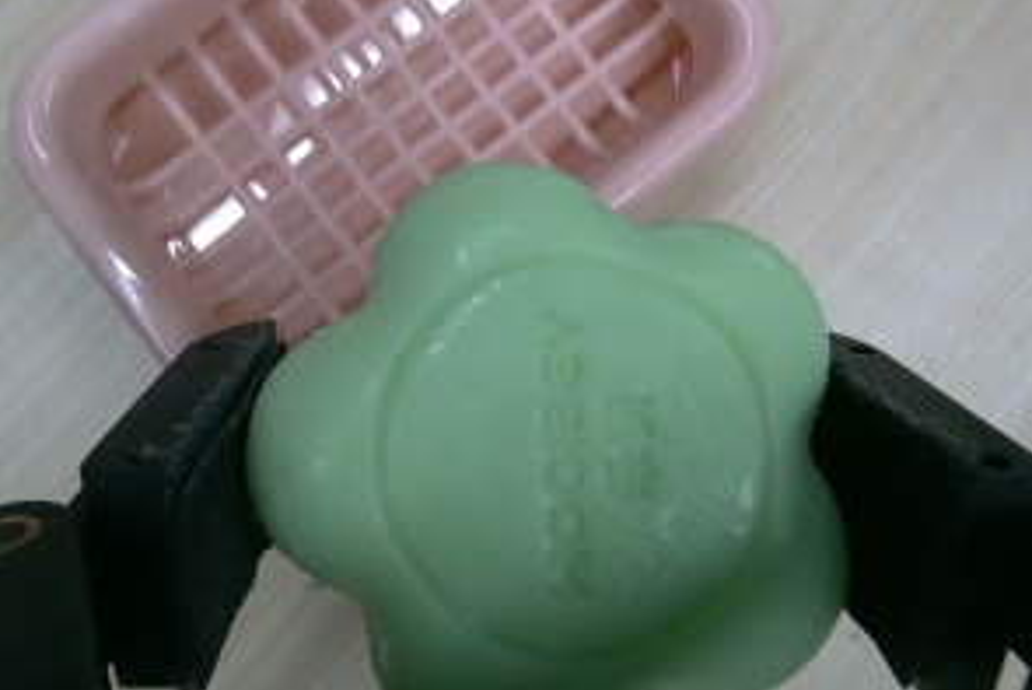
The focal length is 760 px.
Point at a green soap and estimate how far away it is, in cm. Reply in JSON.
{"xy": [533, 474], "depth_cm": 7.3}
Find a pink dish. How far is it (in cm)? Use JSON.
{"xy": [348, 50], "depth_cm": 15.7}
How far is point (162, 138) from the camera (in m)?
0.148
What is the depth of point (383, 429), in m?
0.073
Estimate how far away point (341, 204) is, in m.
0.154
